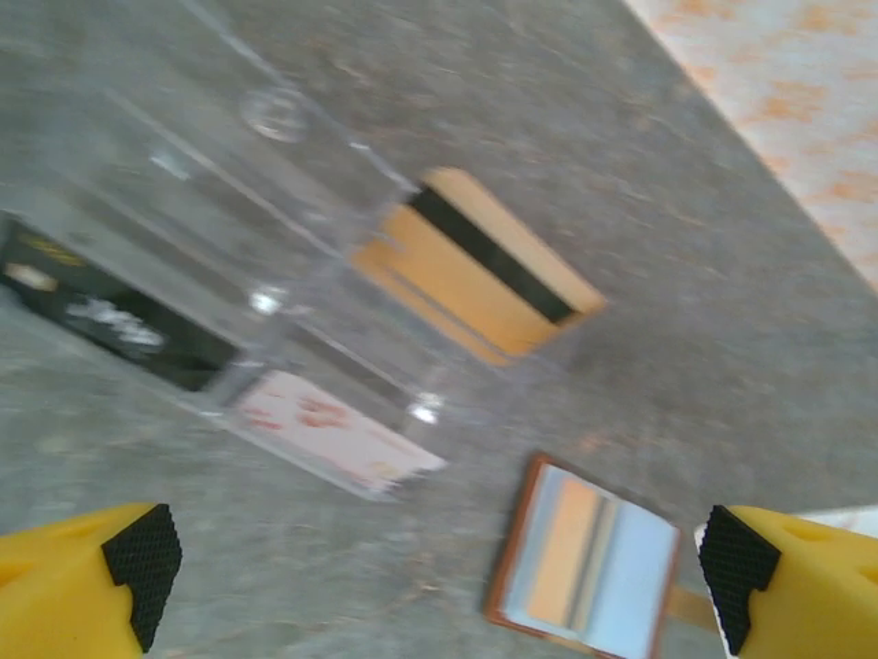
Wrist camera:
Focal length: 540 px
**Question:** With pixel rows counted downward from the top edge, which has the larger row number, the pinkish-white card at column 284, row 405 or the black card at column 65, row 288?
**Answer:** The pinkish-white card.

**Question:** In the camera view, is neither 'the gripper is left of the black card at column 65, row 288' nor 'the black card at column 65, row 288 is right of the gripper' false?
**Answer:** No.

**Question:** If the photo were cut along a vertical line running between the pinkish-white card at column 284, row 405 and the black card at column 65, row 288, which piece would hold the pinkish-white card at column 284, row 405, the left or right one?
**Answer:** Right.

